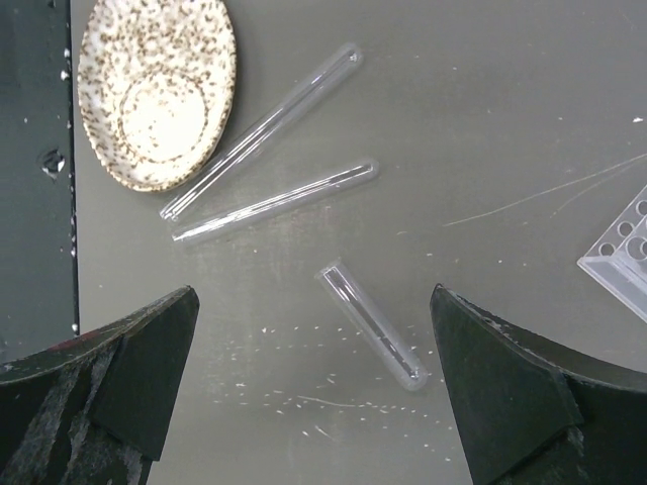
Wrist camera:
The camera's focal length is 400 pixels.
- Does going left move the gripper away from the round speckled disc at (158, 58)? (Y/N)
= N
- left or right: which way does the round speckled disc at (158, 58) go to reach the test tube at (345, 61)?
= right
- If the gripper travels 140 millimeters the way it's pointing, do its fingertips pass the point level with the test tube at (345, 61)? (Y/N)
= N
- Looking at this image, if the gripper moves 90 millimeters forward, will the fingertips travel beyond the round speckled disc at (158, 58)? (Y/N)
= N
